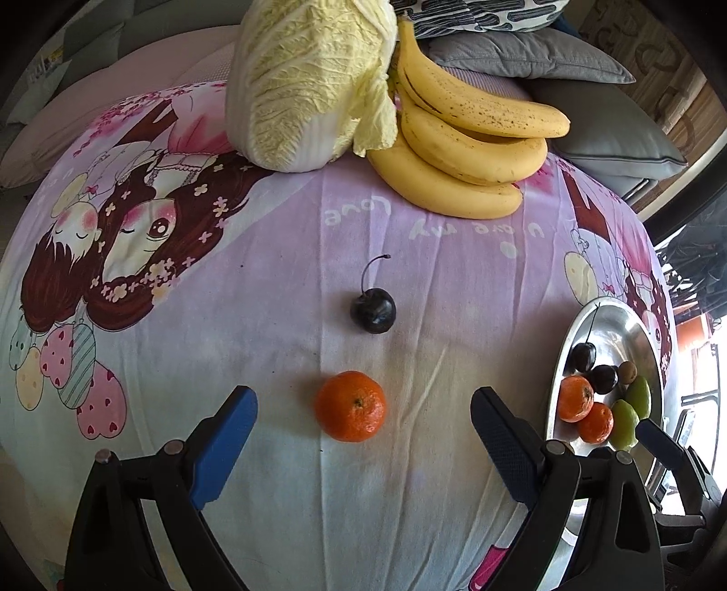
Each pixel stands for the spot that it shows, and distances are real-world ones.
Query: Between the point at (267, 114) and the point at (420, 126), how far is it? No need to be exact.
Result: My estimate is 11 centimeters.
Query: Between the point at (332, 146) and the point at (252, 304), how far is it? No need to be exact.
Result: My estimate is 13 centimeters.
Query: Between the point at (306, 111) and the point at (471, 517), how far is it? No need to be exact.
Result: My estimate is 29 centimeters.
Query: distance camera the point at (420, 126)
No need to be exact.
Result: Close to 17 centimeters.
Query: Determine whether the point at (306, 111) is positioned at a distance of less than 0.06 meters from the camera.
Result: Nope.
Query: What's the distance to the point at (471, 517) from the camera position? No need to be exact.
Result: The point at (471, 517) sits about 14 centimeters away.
